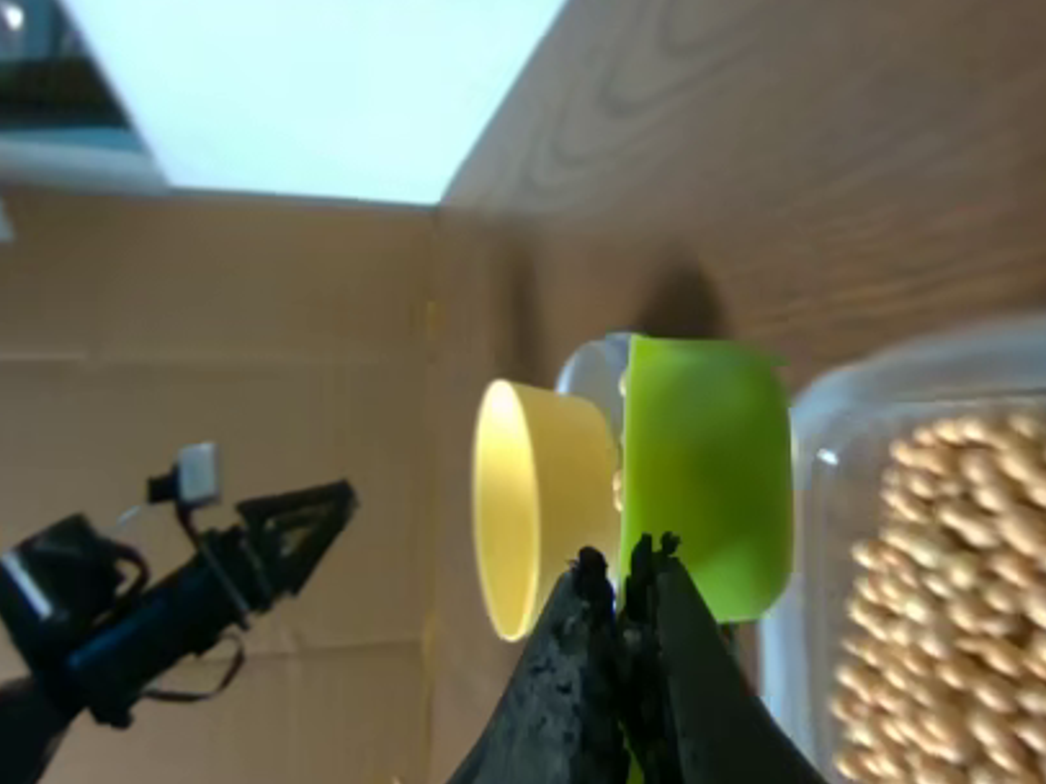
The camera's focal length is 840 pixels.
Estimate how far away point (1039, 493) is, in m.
0.15
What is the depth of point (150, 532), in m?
1.00
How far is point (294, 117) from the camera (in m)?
0.85
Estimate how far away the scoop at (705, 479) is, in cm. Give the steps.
Real span ≈ 2.4 cm
Endpoints: (624, 479), (792, 479)
Apparent span = 792 - 624 = 168 px
Distance from the camera = focal length · real span / apparent span = 840 · 2.4 / 168 = 12.0 cm
